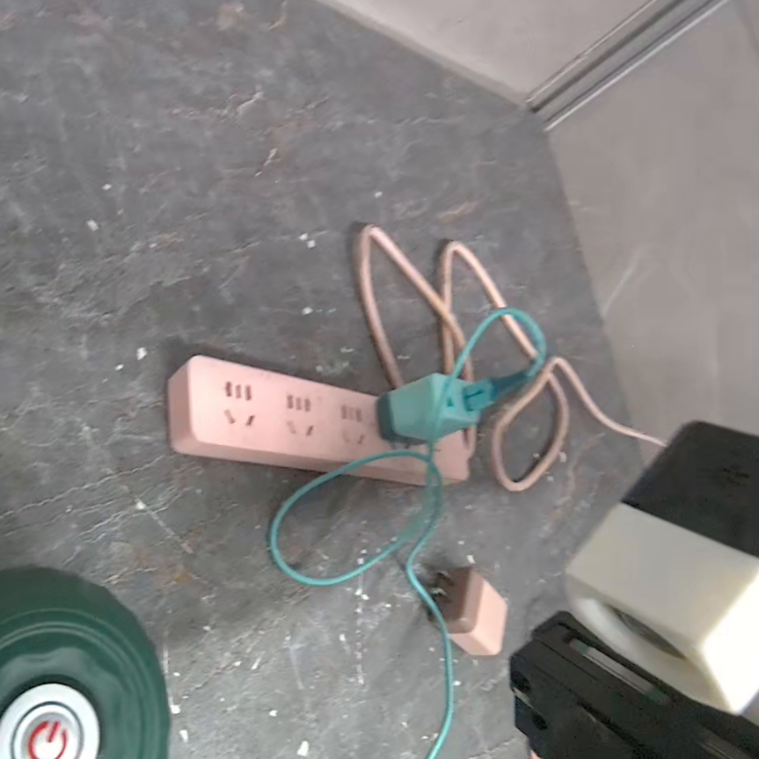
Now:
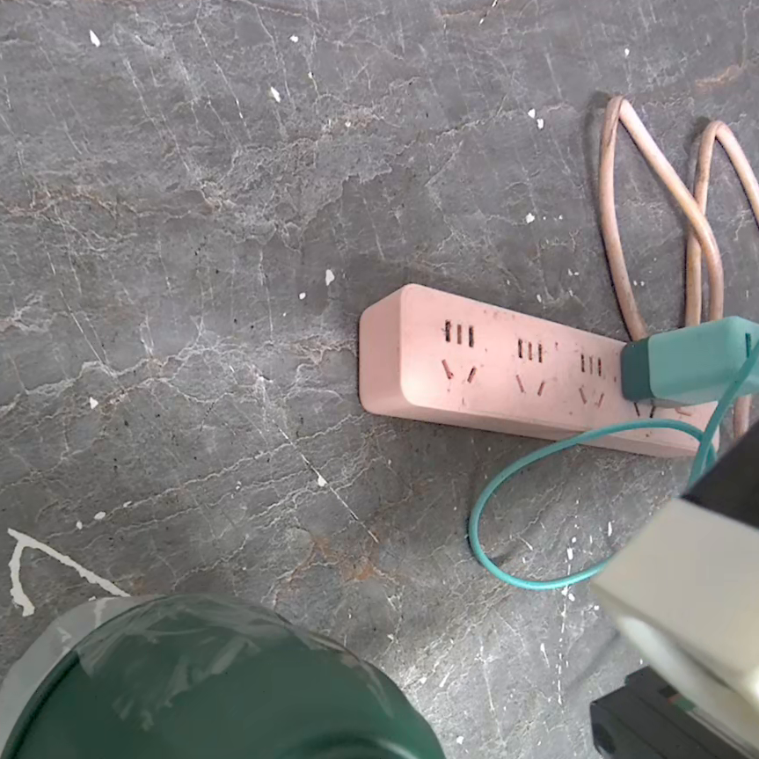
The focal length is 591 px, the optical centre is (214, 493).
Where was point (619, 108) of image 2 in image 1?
[370, 232]
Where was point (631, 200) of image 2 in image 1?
[391, 297]
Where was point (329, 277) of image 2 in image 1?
[141, 353]
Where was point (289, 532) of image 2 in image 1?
[114, 545]
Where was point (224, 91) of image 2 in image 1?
[51, 223]
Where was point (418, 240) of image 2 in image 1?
[214, 326]
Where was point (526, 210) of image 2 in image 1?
[303, 305]
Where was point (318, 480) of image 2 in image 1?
[138, 505]
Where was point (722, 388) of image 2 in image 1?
[437, 424]
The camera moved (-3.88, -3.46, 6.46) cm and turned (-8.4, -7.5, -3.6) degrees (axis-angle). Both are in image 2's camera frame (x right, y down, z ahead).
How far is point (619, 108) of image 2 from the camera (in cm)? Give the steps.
Same point in image 1: (370, 232)
Lens distortion: small, but non-square pixels can throw off triangulation
Depth by eye ~ 33.2 cm
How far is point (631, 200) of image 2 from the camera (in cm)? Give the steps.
Same point in image 1: (391, 297)
Lens distortion: small, but non-square pixels can throw off triangulation
Depth by eye ~ 34.0 cm
